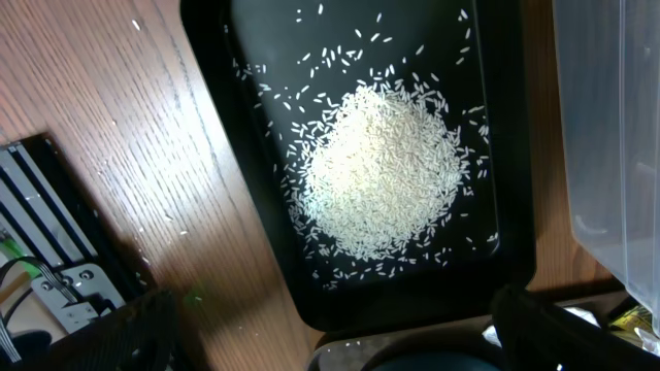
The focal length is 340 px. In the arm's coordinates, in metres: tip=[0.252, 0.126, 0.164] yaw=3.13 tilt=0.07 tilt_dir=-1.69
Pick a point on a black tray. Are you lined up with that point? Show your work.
Black tray: pixel (436, 293)
Spot straight below the gripper: (329, 145)
Error right in the image ≈ 0.097 m
Error up in the image ≈ -0.131 m
Image right, in the arm's axes = (cos(yaw), sin(yaw)) = (cos(3.13), sin(3.13)) = (-1.000, 0.012)
Image up, in the arm's axes = (-sin(yaw), cos(yaw)) = (-0.012, -1.000)
Move = error right × image right + error up × image up = 0.097 × (-1.000, 0.012) + (-0.131) × (-0.012, -1.000) = (-0.095, 0.132) m
New position = tip + move = (0.252, 0.126) + (-0.095, 0.132) = (0.157, 0.258) m
Length of the move = √((-0.095)² + 0.132²) = 0.163 m
Lined up (within 0.02 m)? 0.163 ≥ 0.02, so no
